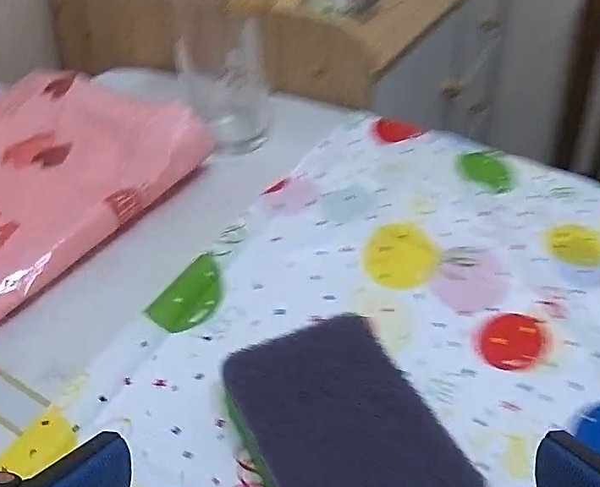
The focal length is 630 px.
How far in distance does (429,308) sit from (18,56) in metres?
0.491

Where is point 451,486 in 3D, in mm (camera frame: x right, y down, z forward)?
(55, 89, 217)

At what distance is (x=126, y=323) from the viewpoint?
0.321 m

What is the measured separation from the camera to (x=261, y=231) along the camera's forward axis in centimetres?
37.5

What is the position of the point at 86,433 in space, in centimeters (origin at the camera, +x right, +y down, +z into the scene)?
(-9.7, 8.4, 26.6)

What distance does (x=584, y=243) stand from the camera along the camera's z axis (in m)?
0.368

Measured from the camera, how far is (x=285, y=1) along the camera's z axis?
0.516 meters

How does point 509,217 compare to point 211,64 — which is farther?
point 211,64

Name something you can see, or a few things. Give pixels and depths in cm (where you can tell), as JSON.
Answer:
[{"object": "balloon-print tablecloth", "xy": [595, 265], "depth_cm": 35.3}, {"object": "pink heart-print bag", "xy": [2, 197], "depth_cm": 38.4}, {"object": "cluttered cabinet", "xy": [290, 2], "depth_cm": 51.8}, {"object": "tall glass", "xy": [227, 45]}]

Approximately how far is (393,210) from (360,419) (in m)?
0.179

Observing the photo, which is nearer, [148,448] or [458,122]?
[148,448]

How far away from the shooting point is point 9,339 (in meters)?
0.312

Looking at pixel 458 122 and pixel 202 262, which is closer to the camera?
pixel 202 262

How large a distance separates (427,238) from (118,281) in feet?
0.590

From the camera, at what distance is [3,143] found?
0.436m

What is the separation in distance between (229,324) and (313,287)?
51mm

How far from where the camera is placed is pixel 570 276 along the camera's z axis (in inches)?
13.59

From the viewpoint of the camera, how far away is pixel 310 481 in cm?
22.1
